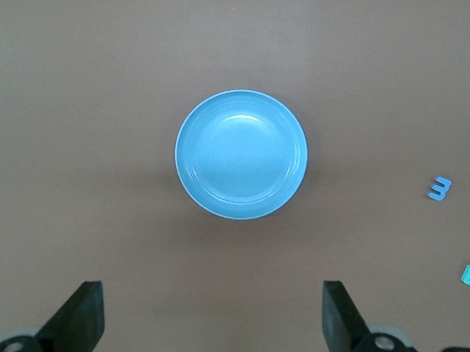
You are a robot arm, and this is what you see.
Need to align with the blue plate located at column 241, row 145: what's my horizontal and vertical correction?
right: 1.6 centimetres, up: 3.2 centimetres
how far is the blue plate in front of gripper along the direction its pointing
41.6 centimetres
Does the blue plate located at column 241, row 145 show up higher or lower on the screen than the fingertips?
higher
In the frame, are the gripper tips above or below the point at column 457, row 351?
above
